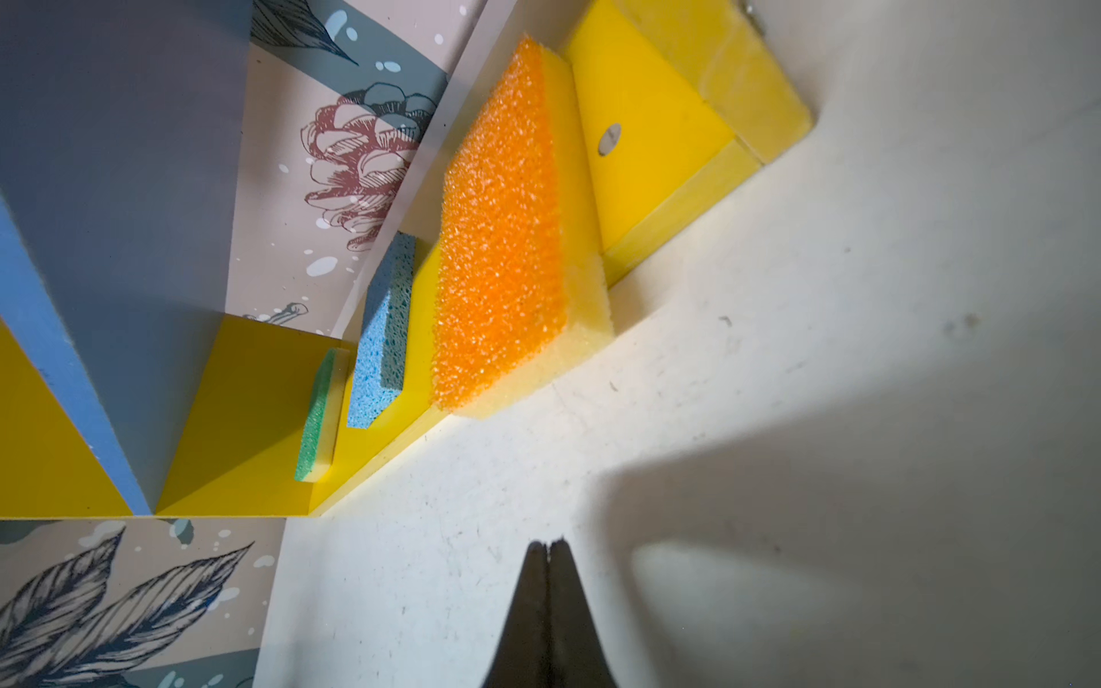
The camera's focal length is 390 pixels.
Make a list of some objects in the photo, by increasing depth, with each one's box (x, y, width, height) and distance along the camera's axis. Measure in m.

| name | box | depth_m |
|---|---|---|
| yellow wooden shelf | [565, 0, 246, 286] | 0.099 |
| orange sponge | [434, 37, 179, 380] | 0.105 |
| blue sponge | [346, 233, 70, 195] | 0.238 |
| green and yellow sponge | [295, 348, 55, 134] | 0.369 |
| yellow wooden shelf | [157, 245, 289, 273] | 0.395 |

